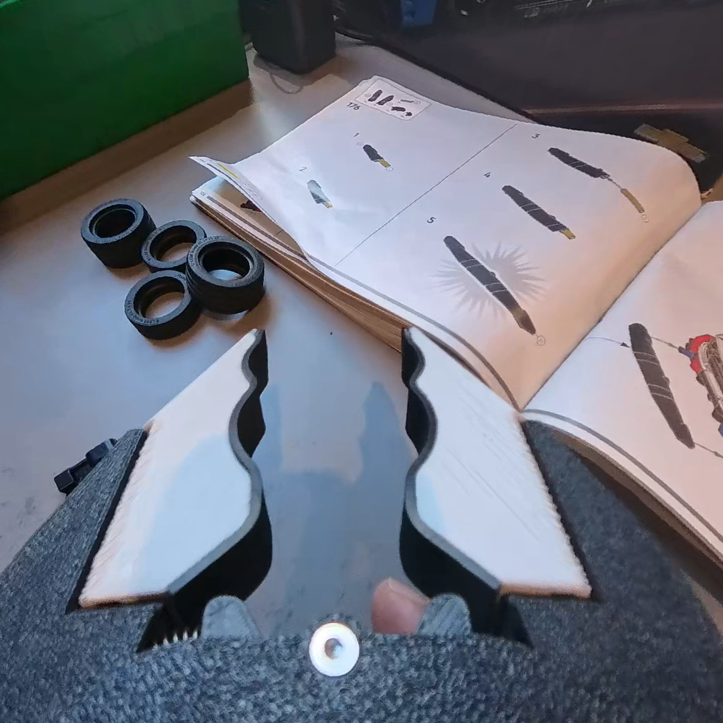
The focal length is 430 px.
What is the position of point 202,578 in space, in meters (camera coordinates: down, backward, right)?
(0.033, -0.061, -0.024)

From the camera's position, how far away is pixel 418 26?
362 mm

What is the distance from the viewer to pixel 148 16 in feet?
1.01

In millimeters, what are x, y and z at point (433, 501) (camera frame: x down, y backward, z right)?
(25, -76, 12)

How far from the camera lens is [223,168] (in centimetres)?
28.0

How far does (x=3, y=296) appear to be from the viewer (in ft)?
0.89

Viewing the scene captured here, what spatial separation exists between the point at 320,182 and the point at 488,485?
0.847 feet

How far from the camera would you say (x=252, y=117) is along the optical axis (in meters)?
0.36

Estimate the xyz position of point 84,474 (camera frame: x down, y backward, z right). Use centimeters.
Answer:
(5.7, -20.2, -13.9)

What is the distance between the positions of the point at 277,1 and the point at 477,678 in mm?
448

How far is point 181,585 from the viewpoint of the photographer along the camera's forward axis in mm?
60

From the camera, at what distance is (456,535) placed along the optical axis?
7.0 centimetres

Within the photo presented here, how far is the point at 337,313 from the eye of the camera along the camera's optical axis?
0.25m

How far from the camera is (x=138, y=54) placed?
0.32 meters
